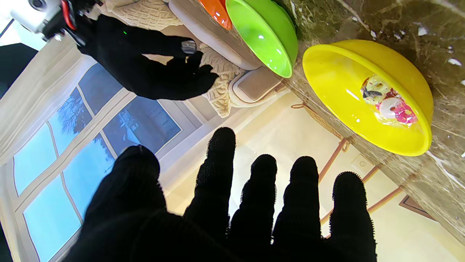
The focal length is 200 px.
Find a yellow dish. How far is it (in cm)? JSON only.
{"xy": [338, 91], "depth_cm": 24.8}
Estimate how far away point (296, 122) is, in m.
0.585
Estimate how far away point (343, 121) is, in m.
0.263
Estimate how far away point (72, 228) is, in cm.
62.8
